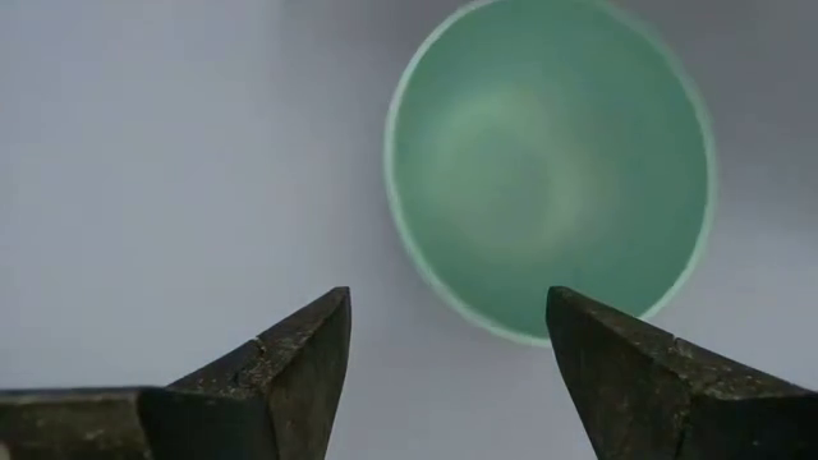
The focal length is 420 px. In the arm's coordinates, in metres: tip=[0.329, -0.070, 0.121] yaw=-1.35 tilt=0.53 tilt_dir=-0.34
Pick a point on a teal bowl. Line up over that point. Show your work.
Teal bowl: pixel (550, 166)
Where the gripper would land: (363, 288)
Error right in the picture ≈ 0.113 m
Error up in the picture ≈ 0.075 m
Picture right, in the arm's axes = (cos(yaw), sin(yaw)) = (cos(-1.35), sin(-1.35)) = (0.219, -0.976)
Picture up, in the arm's axes = (-sin(yaw), cos(yaw)) = (0.976, 0.219)
Move = error right · picture right + error up · picture up = 0.113 · (0.219, -0.976) + 0.075 · (0.976, 0.219) = (0.098, -0.094) m
New position = tip + move = (0.329, -0.070) + (0.098, -0.094) = (0.427, -0.164) m
Distance to move = √(0.098² + (-0.094)²) = 0.136 m
Lined up before moving (within 0.02 m)? 0.136 ≥ 0.02, so no
